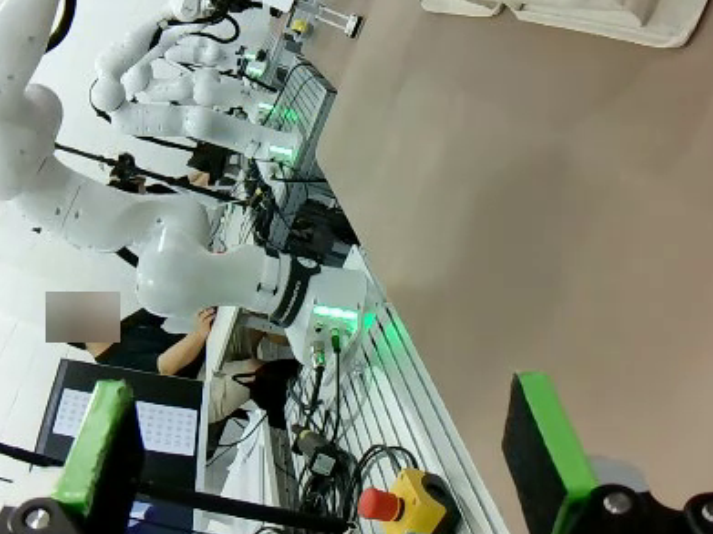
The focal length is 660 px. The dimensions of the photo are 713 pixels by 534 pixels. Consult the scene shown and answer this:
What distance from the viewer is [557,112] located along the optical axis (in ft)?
1.689

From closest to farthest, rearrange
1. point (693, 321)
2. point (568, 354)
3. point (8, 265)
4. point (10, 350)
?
point (693, 321)
point (568, 354)
point (10, 350)
point (8, 265)

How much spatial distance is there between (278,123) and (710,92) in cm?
249.9

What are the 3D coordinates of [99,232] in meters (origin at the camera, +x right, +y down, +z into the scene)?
(-0.403, -0.051, 0.985)

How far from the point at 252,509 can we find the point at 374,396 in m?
0.288

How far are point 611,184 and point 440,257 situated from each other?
0.237 meters

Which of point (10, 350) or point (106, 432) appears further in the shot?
point (10, 350)

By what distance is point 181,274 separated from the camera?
3.323 ft

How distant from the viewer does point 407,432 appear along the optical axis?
0.899 metres

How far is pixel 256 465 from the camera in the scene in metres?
1.416

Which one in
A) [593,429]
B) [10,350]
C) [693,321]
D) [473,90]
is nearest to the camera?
[693,321]

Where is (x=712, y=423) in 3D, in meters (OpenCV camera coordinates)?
(0.181, 0.082, 0.298)

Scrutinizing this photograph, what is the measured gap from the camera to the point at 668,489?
12.23 inches

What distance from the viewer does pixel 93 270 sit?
4.563 meters

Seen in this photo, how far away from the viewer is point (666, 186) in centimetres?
37.8

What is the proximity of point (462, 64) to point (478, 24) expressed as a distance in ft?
0.166

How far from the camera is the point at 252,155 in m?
2.197

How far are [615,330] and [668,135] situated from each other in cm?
12.8

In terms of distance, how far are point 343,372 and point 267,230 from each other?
1.233m

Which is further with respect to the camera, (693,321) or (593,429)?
(593,429)

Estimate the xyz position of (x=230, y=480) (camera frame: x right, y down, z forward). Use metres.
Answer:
(-0.299, 0.517, 1.524)

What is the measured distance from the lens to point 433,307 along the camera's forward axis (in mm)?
623

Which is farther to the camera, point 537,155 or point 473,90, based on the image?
point 473,90
